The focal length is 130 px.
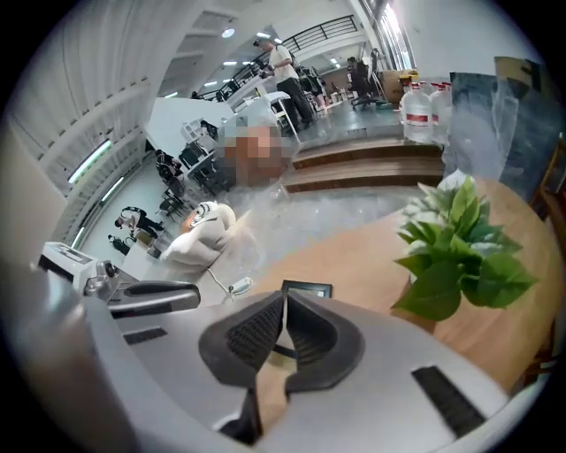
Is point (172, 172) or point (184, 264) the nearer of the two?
point (184, 264)

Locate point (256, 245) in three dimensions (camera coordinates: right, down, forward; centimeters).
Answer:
(-26.7, 16.8, 116.3)

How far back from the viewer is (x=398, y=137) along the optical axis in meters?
0.955

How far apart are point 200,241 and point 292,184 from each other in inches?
41.05

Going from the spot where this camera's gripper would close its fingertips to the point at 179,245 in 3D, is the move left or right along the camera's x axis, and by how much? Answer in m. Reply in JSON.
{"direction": "left", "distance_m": 0.870}

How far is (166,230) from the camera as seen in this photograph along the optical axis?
139.42 inches

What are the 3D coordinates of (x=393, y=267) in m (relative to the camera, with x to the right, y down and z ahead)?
(0.222, 0.085, 0.225)

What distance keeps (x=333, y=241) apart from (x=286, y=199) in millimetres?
1138

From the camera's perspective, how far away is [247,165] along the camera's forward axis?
6.932ft

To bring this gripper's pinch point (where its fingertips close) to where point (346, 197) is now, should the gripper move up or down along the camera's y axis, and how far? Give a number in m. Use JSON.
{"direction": "up", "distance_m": 0.296}

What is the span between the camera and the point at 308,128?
6.787 ft

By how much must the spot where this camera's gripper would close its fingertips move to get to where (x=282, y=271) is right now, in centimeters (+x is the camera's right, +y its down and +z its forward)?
(-0.2, 6.3, 23.2)

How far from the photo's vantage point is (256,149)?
1517mm

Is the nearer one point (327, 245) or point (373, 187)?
point (327, 245)

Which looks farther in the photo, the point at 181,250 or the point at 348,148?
the point at 348,148

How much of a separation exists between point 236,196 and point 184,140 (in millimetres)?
3591

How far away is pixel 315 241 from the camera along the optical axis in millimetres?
923

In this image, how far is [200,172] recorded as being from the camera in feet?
9.739

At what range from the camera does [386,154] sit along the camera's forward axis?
3.250 feet

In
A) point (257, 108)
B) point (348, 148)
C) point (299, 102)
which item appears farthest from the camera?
point (299, 102)

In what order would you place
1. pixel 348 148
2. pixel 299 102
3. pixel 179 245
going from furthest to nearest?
1. pixel 299 102
2. pixel 348 148
3. pixel 179 245

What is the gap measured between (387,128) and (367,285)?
168.8 centimetres

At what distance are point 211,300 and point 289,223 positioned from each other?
97.6 cm

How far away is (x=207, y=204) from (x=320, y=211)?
102.1cm

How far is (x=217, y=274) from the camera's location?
1.146 meters

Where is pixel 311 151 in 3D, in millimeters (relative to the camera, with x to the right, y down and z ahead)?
(311, -913, 1489)

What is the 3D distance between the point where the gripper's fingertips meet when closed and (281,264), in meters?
0.249
